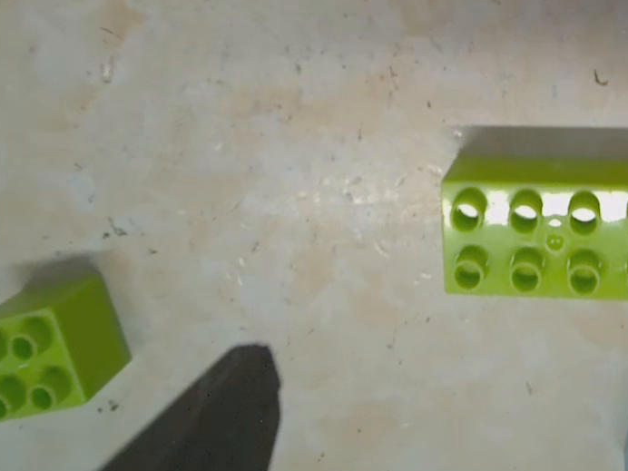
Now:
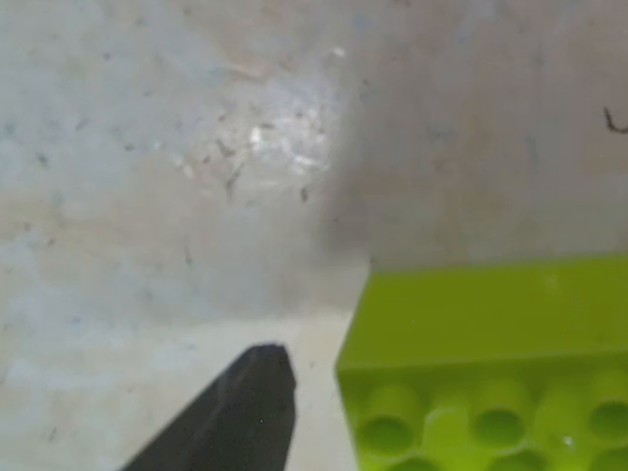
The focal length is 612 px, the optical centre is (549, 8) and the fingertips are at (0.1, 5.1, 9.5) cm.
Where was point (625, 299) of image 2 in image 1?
[596, 173]
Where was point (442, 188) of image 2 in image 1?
[503, 108]
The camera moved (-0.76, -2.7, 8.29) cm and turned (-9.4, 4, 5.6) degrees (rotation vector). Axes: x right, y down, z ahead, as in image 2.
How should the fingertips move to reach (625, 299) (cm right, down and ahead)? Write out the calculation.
In image 1: (596, 173)
Lens distortion: small
With the camera's turn undone = (596, 173) rotated by (9.4, -4, -5.6) degrees = (563, 66)
Parallax in y = 66 - 299 = -233 px
Pixels from centre = 66 - 8 = 58 px
Depth = (focal length × move down - pixels from centre × move ahead) / parallax = (612 × (-2.7) - 58 × 8.29) / (-233) = (-1652.4 - 480.82) / (-233) = -2133.22 / (-233) = 9.2 cm
Right of the camera ≈ 1.1 cm
Down from the camera ≈ 4.0 cm
Offset = (right, down, depth) - fingertips = (1.1, 4.0, 9.2) - (0.1, 5.1, 9.5) = (1.0, -1.1, -0.3) cm
If I closed now, would that point be between the fingertips? maybe
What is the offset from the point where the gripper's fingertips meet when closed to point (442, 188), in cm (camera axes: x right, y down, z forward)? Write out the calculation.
In image 1: (503, 108)
Lens distortion: small
With the camera's turn undone = (503, 108) rotated by (9.4, -4, -5.6) degrees = (466, 13)
Parallax in y = 13 - 188 = -175 px
Pixels from centre = 13 - 8 = 5 px
Depth = (focal length × move down - pixels from centre × move ahead) / parallax = (612 × (-2.7) - 5 × 8.29) / (-175) = (-1652.4 - 41.45) / (-175) = -1693.85 / (-175) = 9.7 cm
Right of the camera ≈ -1.7 cm
Down from the camera ≈ 2.6 cm
Offset = (right, down, depth) - fingertips = (-1.7, 2.6, 9.7) - (0.1, 5.1, 9.5) = (-1.8, -2.5, 0.2) cm
If I closed now, would that point be between the fingertips? no
